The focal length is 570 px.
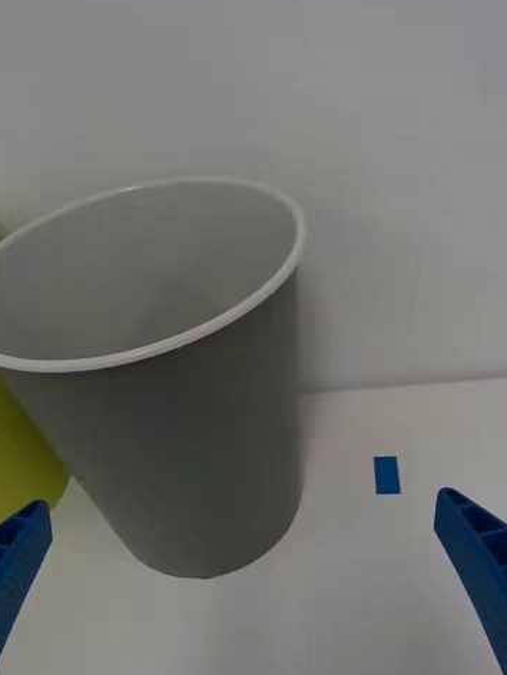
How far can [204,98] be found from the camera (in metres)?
0.384

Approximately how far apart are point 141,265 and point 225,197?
8.8cm

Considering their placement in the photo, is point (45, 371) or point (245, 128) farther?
point (245, 128)

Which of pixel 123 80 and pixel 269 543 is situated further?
pixel 269 543

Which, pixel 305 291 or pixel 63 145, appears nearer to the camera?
pixel 63 145

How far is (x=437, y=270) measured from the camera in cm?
46.4

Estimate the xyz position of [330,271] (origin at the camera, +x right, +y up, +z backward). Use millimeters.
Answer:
(63, 54, -470)

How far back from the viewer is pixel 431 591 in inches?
14.93

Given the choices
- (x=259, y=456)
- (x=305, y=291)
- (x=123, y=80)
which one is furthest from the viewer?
(x=305, y=291)

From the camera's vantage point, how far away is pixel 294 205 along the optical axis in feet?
1.145

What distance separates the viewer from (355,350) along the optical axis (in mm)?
524

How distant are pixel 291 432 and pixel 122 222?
0.195 m

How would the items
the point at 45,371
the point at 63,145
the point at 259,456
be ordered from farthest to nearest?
the point at 63,145 > the point at 259,456 > the point at 45,371

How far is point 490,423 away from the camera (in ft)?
1.611

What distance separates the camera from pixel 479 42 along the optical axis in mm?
354

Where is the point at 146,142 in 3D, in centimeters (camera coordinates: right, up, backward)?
(-7.7, 14.0, -40.5)

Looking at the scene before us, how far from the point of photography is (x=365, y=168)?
0.410 metres

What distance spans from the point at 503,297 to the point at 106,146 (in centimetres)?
34.1

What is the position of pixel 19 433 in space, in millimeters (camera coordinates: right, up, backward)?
(-180, -74, -426)

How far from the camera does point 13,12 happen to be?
357 millimetres

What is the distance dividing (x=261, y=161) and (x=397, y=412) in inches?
10.12

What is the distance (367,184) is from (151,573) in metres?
0.334

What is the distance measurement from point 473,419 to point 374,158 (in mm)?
246
